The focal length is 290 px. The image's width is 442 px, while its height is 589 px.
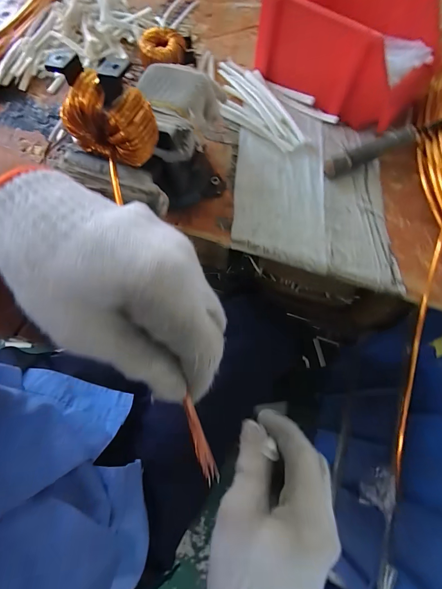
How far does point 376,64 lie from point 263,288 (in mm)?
733

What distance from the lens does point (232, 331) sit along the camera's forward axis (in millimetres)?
1170

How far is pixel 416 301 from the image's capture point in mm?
365

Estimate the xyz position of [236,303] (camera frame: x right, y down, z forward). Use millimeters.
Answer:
(58, 32, 1116)

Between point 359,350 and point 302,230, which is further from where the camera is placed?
point 359,350

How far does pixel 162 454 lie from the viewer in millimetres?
389

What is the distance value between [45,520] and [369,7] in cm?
80.0

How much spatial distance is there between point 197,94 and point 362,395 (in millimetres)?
781

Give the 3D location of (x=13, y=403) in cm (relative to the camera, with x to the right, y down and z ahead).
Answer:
(-20.7, 10.8, 28.7)

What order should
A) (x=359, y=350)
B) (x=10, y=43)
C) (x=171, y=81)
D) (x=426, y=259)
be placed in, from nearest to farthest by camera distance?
(x=171, y=81), (x=426, y=259), (x=10, y=43), (x=359, y=350)

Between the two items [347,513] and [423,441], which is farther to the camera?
[347,513]

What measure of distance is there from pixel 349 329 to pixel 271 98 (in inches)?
30.16

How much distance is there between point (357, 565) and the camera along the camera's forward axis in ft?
1.932

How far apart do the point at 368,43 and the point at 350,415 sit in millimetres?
798

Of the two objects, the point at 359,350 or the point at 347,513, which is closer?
the point at 347,513

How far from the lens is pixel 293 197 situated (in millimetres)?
404

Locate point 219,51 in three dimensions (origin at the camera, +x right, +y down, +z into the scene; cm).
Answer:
(-0.3, -45.2, 53.6)

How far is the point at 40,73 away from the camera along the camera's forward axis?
46.6 centimetres

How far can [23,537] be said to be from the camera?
0.825 feet

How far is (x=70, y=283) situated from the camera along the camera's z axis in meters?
0.127

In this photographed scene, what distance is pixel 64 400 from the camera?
381 mm

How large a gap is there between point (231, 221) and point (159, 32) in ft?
1.164

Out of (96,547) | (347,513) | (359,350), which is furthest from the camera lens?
(359,350)
